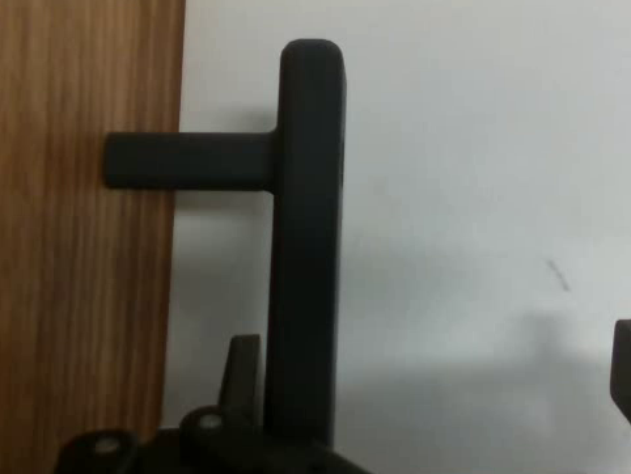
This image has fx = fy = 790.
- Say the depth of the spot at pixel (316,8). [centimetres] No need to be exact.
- 24 cm.
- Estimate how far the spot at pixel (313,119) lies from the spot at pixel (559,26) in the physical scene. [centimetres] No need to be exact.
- 10 cm.
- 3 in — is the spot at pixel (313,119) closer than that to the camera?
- No.
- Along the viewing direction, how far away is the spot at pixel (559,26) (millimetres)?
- 229 mm.
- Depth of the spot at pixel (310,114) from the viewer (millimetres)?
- 168 mm.
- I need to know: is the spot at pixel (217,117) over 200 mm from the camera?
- Yes.
